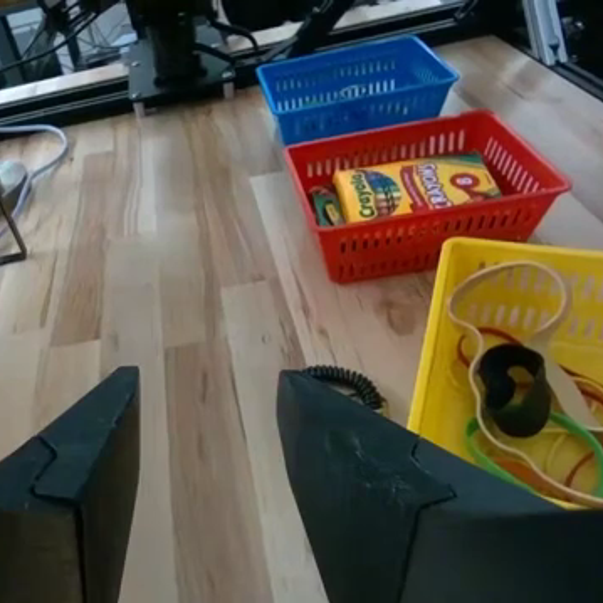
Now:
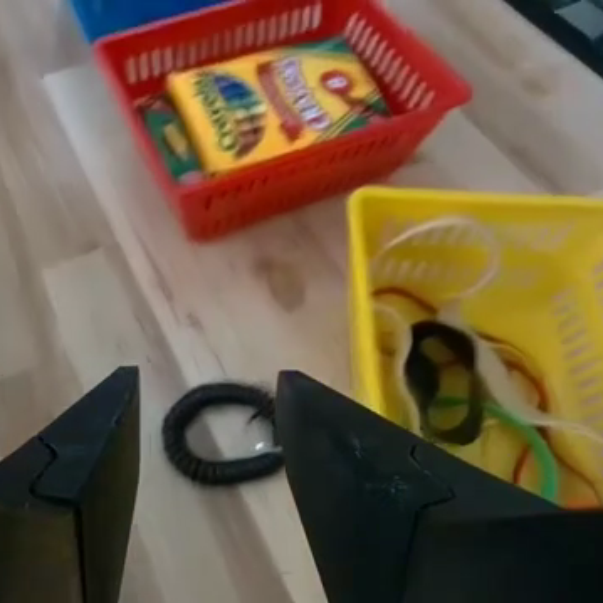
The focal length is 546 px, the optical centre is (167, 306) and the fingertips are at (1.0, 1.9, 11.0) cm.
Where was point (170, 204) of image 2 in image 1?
[320, 253]
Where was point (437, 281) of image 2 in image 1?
[529, 323]
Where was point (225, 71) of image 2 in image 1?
[377, 170]
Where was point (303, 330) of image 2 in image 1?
[407, 349]
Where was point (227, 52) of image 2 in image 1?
[384, 160]
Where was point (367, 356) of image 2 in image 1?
[434, 354]
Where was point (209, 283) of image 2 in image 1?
[340, 309]
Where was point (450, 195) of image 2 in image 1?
[532, 247]
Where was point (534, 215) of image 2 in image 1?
out of view
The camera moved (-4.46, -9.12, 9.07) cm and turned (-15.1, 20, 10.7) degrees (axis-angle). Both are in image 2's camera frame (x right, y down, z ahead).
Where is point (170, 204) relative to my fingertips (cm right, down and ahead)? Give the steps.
Same point in image 1: (320, 253)
Lens distortion: small
Without the rotation = (320, 253) rotated by (15.1, -20, -10.7) degrees = (102, 93)
Disparity in y = 93 - 204 = -111 px
Pixels from centre = 93 - 306 = -213 px
Depth = (focal length * move down - pixels from centre * move ahead) / disparity = (546 * (-9.12) - (-213) * 9.07) / (-111) = (-4979.52 - (-1931.91)) / (-111) = -3047.61 / (-111) = 27.5 cm
Right of the camera = (x - centre x) * depth / focal length = (170 - 167) * 27.5 / 546 = 0.2 cm
Down from the camera = (y - centre y) * depth / focal length = (204 - 306) * 27.5 / 546 = -5.1 cm
From the fingertips = (right, down, depth) - fingertips = (0.2, -5.1, 27.5) - (1.0, 1.9, 11.0) = (-0.8, -7.0, 16.5) cm
Between the fingers? no
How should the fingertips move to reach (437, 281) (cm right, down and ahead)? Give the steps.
Same point in image 1: (529, 323)
Lens distortion: small
Without the rotation = (529, 323) rotated by (15.1, -20, -10.7) degrees = (292, 140)
Disparity in x = 292 - 437 = -145 px
Pixels from centre = 292 - 167 = 125 px
Depth = (focal length * move right - pixels from centre * move ahead) / disparity = (546 * (-4.46) - 125 * 9.07) / (-145) = (-2435.16 - 1133.75) / (-145) = -3568.91 / (-145) = 24.6 cm
Right of the camera = (x - centre x) * depth / focal length = (437 - 167) * 24.6 / 546 = 12.2 cm
Down from the camera = (y - centre y) * depth / focal length = (281 - 306) * 24.6 / 546 = -1.1 cm
From the fingertips = (right, down, depth) - fingertips = (12.2, -1.1, 24.6) - (1.0, 1.9, 11.0) = (11.2, -3.0, 13.6) cm
Between the fingers? no
